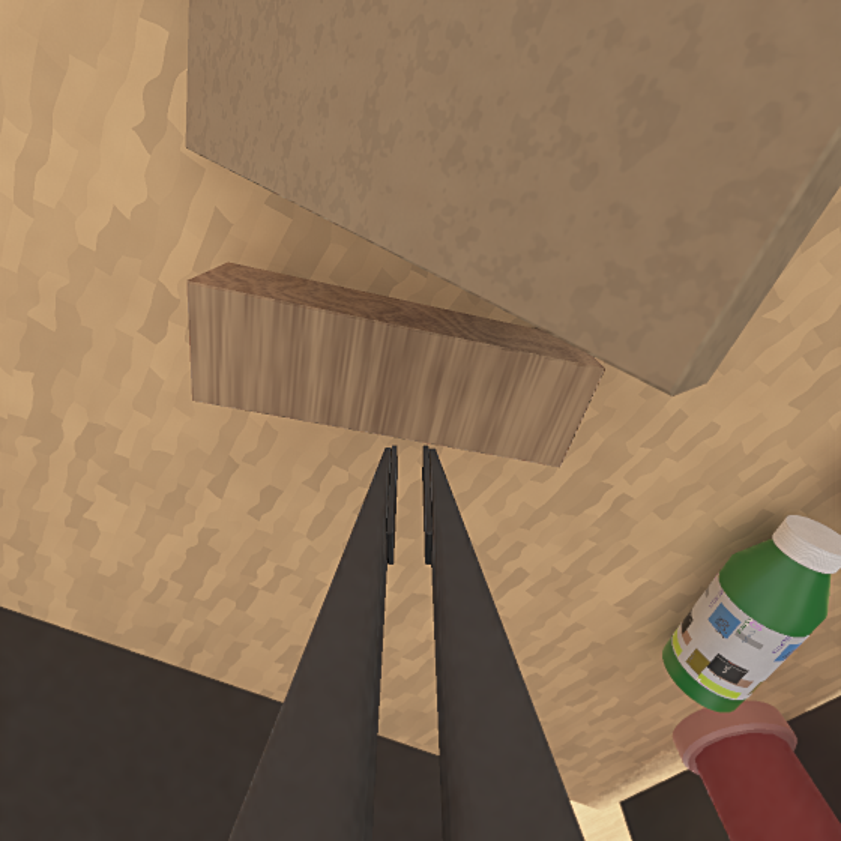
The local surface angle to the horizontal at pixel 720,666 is 44 deg.
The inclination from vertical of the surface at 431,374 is 90 deg.
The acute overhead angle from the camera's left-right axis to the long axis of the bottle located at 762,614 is 80 deg.
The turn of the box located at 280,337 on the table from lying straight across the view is 12 deg.
